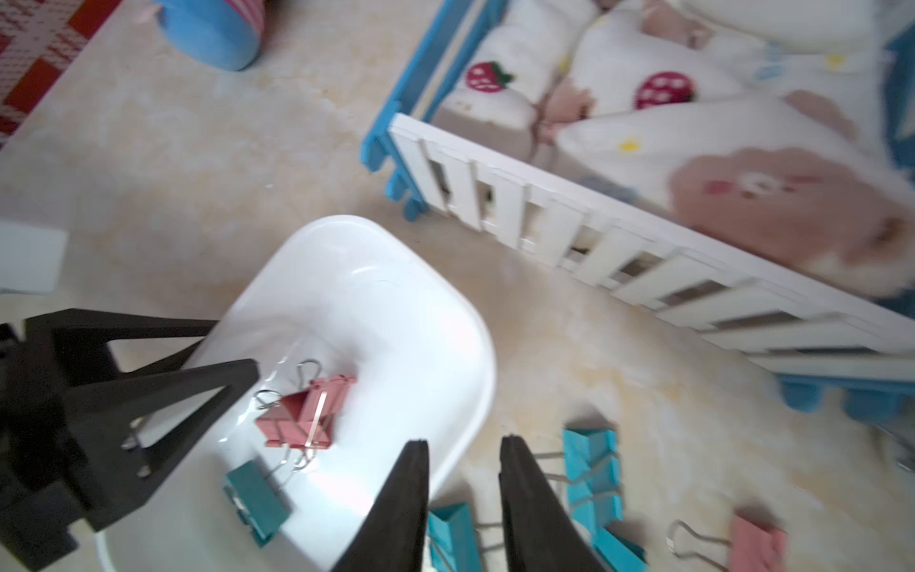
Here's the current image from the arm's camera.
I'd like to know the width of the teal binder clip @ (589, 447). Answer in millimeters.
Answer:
The true width of the teal binder clip @ (589, 447) is 36 mm.
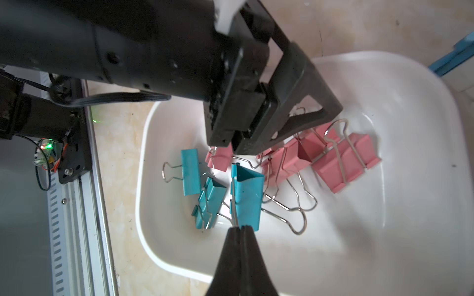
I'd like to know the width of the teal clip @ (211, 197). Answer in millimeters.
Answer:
The true width of the teal clip @ (211, 197) is 27 mm.
